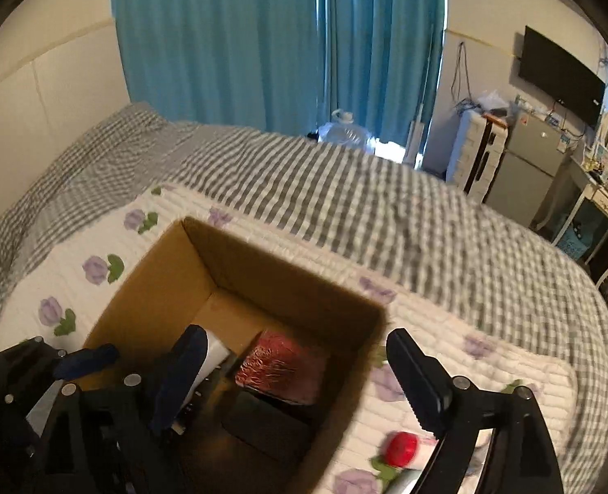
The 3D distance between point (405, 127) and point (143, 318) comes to two hundred twelve centimetres.
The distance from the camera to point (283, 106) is one hundred fifty-two centimetres.
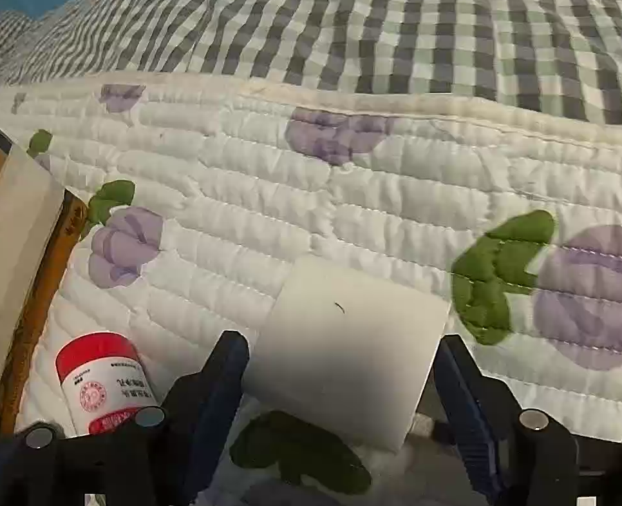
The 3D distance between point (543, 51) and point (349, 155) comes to ten centimetres.
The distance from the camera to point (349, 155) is fifteen centimetres.
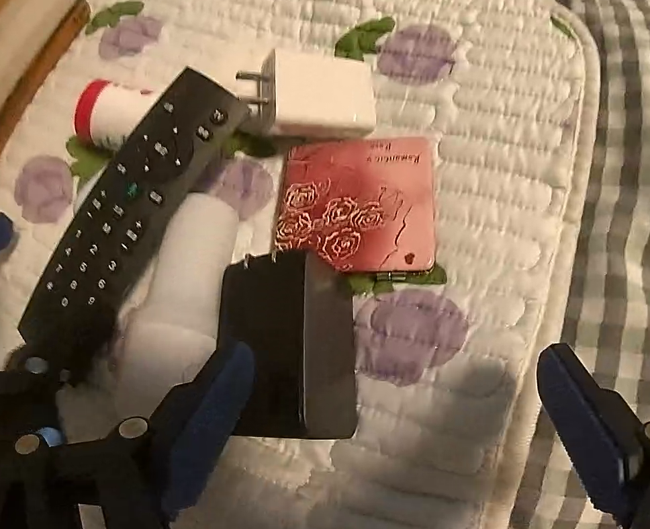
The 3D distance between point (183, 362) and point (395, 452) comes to eight centimetres.
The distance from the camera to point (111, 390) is sixteen centimetres.
